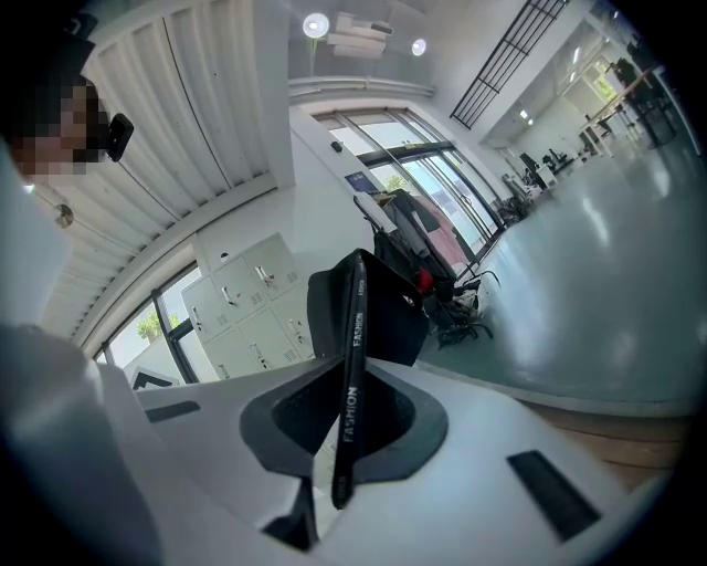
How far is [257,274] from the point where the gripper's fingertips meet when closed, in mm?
1196

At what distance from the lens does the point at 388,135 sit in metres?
3.13

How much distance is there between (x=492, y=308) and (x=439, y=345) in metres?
0.62

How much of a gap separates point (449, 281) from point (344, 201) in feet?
4.88

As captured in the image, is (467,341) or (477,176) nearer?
(467,341)

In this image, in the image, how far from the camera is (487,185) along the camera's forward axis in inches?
133.46

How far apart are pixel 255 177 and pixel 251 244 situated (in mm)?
868

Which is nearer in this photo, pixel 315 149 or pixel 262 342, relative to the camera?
pixel 262 342

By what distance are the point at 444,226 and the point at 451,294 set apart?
0.92m

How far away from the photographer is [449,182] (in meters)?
2.92

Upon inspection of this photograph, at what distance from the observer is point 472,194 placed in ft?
10.21

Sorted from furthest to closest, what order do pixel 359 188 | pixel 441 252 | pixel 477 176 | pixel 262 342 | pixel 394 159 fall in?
pixel 477 176 > pixel 394 159 > pixel 359 188 > pixel 441 252 > pixel 262 342

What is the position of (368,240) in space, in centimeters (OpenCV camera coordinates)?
(19.4, -43.2, 186.5)

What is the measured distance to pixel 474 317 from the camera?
1212mm

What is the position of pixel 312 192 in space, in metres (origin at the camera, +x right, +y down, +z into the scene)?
(-0.480, -1.046, 1.886)

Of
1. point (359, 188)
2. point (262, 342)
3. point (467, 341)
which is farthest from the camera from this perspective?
point (359, 188)

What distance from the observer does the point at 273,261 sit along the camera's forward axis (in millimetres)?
1147

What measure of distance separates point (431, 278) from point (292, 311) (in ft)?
3.22

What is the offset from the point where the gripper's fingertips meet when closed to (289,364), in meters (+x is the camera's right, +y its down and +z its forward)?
(-0.396, 0.511, 0.884)

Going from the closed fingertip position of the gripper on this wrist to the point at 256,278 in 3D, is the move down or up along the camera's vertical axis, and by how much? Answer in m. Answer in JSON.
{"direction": "up", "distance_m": 0.055}

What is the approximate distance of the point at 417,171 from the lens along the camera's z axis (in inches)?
113.88

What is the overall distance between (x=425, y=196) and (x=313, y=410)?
10.905ft

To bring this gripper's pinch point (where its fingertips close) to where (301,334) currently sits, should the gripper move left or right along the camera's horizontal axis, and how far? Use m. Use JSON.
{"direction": "left", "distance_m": 0.329}

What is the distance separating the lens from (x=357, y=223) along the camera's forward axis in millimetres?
1890

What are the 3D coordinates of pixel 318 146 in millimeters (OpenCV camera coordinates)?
(-493, -1993, 2116)

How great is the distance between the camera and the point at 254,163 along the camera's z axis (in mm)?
1507

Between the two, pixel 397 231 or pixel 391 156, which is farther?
pixel 391 156
